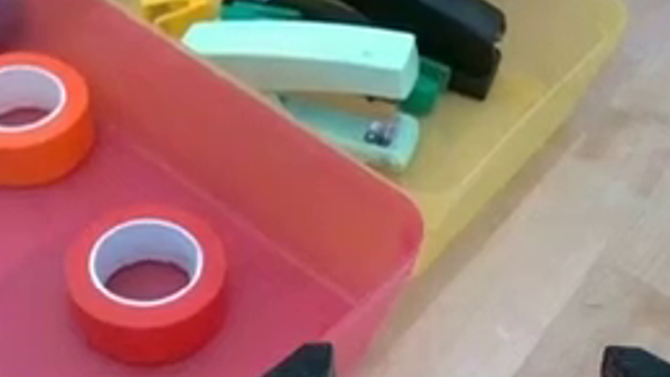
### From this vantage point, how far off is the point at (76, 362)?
Around 32.9 centimetres.

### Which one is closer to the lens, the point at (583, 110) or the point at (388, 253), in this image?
The point at (388, 253).

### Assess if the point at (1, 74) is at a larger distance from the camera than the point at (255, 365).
Yes.

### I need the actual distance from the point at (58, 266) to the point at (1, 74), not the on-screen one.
Around 9.5 centimetres.

